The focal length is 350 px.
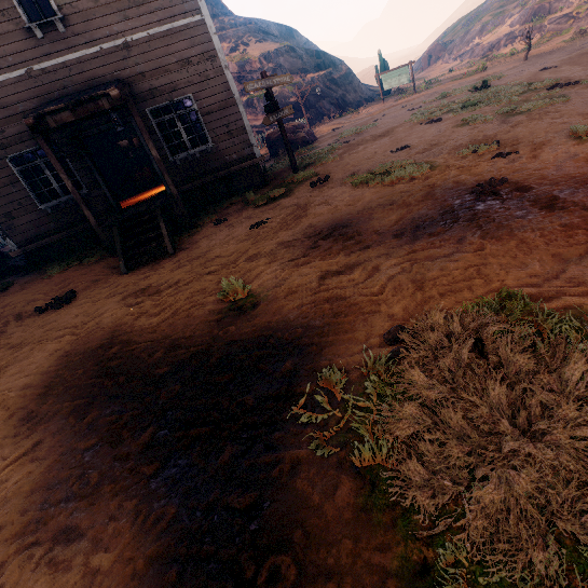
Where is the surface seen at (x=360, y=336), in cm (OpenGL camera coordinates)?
(67, -41, -337)

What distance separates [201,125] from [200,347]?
9.18 meters

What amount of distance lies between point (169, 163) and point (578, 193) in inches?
414

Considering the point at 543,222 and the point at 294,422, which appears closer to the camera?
the point at 294,422

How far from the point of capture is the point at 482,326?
2609 millimetres

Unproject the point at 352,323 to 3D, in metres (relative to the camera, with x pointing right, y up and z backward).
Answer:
(0.62, -0.30, -3.60)

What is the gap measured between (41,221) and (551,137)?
13495 millimetres

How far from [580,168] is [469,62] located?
42724 mm

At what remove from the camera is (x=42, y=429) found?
392cm

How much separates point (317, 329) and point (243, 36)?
43.5m

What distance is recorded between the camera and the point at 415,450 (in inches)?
81.1

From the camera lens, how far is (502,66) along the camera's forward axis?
897 inches

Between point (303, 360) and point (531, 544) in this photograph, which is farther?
point (303, 360)

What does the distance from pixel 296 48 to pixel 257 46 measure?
13.6 feet

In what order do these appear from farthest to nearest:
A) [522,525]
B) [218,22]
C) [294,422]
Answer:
1. [218,22]
2. [294,422]
3. [522,525]

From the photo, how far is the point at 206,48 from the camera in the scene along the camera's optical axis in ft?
33.1

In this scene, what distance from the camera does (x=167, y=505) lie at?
251 cm

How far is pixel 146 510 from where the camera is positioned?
2538 millimetres

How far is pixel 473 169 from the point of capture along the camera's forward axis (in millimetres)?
6661

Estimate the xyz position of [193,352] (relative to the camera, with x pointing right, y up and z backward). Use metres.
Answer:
(-1.19, -0.69, -4.23)

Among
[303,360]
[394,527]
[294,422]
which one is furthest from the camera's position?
[303,360]

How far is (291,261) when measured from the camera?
559cm
